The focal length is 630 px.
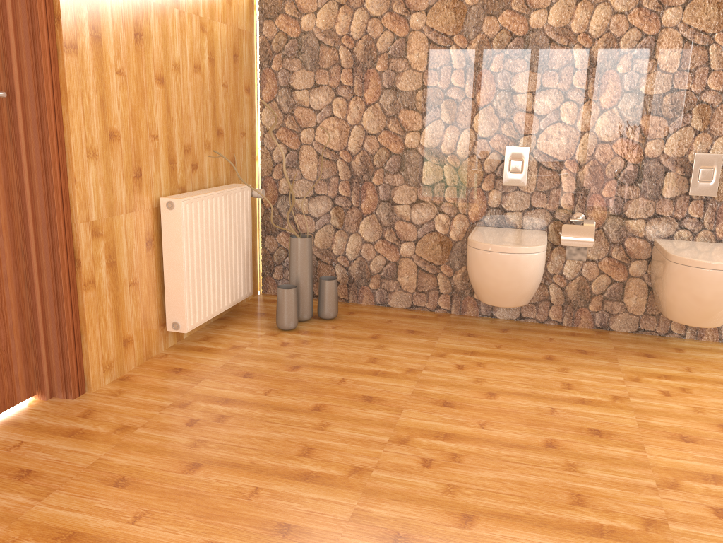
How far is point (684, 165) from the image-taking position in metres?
3.00

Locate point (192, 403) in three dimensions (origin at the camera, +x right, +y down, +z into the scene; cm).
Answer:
(-63, 49, 234)

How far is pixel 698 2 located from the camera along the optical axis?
2842 millimetres

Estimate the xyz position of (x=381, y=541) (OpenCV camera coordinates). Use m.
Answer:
(0.05, 0.69, 1.61)

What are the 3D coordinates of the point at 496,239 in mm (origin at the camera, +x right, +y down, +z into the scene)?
(639, -153, 2973)

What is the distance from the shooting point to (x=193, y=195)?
2.78m

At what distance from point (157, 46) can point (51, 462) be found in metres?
1.67

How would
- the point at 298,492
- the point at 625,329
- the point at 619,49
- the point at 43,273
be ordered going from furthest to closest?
the point at 625,329 → the point at 619,49 → the point at 43,273 → the point at 298,492

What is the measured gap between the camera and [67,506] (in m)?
1.71

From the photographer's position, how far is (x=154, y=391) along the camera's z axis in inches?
95.9

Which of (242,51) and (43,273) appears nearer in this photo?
(43,273)

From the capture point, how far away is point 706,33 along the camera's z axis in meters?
2.86

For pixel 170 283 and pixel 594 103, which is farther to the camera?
pixel 594 103

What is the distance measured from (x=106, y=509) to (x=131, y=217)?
1.23 metres

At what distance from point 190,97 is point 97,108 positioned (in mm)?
652

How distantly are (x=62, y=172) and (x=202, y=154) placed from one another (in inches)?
35.9

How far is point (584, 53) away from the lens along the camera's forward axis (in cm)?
302

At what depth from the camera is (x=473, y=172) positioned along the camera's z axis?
10.8ft

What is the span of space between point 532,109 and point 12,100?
2287 millimetres

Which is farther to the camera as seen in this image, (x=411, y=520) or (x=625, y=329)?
(x=625, y=329)

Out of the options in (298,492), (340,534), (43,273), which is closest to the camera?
(340,534)

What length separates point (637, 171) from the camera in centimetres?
307

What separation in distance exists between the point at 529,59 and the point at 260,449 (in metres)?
2.25
